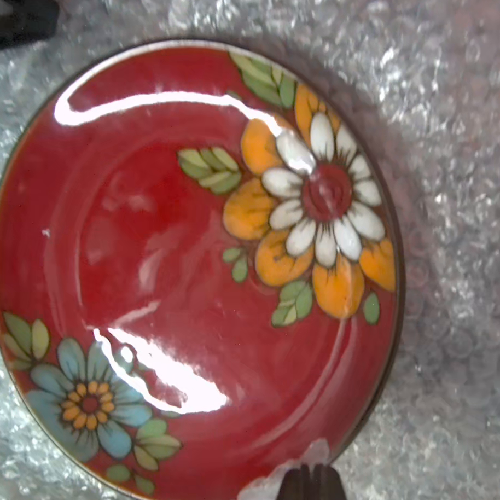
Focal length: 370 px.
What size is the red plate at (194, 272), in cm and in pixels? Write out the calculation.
Real size ≈ 15.2 cm
Edge pixels: (101, 60), (280, 464)
Size in the image = √((280 - 101)² + (464 - 60)²) = 442 px
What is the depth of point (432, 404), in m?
0.14
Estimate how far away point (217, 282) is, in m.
0.15
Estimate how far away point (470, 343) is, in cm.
13.7
